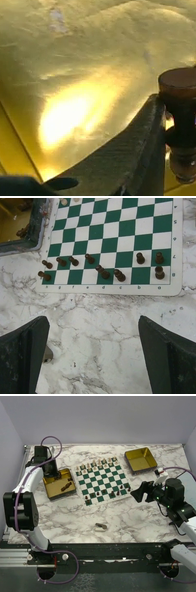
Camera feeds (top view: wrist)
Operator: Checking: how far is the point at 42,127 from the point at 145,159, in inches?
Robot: about 7.0in
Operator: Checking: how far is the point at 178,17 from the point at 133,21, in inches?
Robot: about 1.0in
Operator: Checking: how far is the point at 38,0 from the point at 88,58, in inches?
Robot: about 1.6in
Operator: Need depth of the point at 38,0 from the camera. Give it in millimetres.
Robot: about 237mm
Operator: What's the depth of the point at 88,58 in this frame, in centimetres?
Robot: about 24.7cm
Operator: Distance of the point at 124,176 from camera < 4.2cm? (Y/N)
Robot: N
